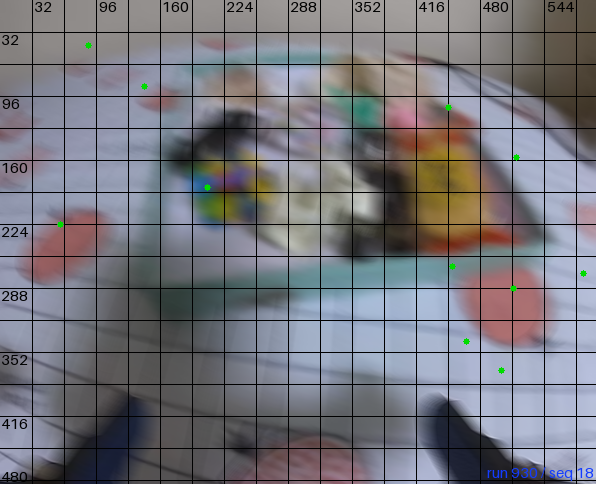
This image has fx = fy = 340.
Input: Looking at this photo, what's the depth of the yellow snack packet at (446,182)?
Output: Around 158 mm.
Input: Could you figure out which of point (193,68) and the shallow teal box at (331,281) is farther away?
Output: Point (193,68), it's more distant.
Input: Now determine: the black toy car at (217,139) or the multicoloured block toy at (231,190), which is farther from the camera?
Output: My answer is the black toy car.
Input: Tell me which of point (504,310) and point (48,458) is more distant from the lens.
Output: That would be point (504,310).
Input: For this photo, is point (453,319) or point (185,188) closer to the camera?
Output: Closer: point (453,319)
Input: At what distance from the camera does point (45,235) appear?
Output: It's roughly 201 mm from the lens.
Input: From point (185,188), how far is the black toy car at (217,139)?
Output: Looks like 40 mm.
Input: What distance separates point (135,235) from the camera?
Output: Estimated at 198 mm.
